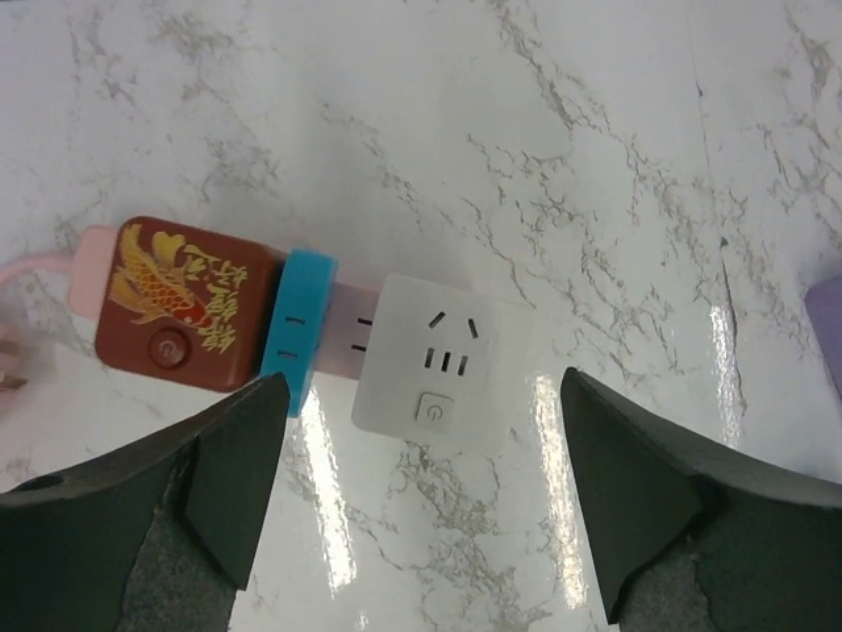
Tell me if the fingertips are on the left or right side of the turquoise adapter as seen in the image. right
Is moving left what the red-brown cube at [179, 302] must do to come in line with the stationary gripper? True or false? false
